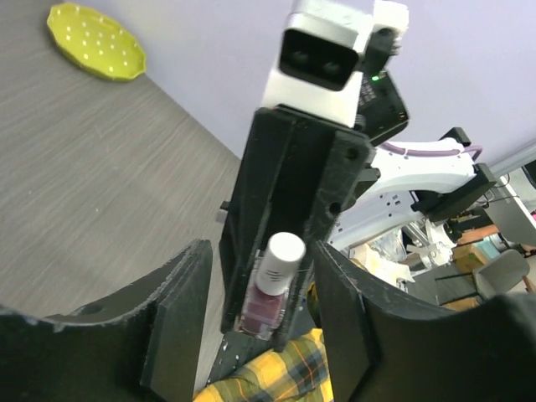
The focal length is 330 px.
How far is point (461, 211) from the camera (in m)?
0.498
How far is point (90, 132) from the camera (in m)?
0.583
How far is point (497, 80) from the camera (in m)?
0.629
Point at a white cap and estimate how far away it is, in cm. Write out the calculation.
Position in the image: (286, 249)
Opposite edges: (263, 256), (294, 271)
Apparent size = √((294 - 263)² + (271 - 256)²) = 34 px
Actual size ≈ 1.5 cm
Distance from the camera = focal length × actual size / apparent size = 330 × 1.5 / 34 = 14.6 cm
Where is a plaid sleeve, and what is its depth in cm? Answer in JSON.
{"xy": [293, 374], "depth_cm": 55.2}
